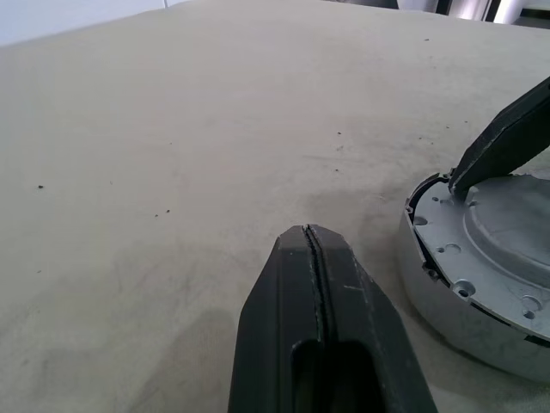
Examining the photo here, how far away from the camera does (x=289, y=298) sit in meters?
0.063

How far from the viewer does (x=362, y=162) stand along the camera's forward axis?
0.685 feet

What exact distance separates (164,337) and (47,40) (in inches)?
19.59

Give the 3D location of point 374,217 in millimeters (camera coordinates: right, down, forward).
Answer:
(49, 4, 168)

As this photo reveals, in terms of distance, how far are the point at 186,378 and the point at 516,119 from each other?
6.26 inches

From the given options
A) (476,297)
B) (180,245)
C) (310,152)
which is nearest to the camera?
(476,297)

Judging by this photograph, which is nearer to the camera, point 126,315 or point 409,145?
point 126,315

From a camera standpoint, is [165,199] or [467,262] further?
[165,199]

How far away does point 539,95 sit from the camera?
135 millimetres

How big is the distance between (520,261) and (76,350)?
14.5cm

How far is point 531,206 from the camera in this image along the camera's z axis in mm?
120

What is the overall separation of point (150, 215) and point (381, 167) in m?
0.135

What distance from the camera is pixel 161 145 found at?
22.3 centimetres

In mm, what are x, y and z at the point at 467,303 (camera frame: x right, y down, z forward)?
(57, 28, 99)

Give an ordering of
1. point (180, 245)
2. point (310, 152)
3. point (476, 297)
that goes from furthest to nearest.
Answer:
point (310, 152), point (180, 245), point (476, 297)

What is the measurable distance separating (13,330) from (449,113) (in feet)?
0.965

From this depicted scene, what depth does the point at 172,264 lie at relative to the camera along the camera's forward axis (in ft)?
0.476

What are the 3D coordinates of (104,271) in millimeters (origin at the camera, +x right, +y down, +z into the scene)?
(-72, 27, 142)

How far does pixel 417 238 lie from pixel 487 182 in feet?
0.156

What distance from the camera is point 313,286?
0.065 metres

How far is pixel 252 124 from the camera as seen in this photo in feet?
0.807

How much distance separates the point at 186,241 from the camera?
156mm

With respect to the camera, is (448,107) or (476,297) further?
(448,107)
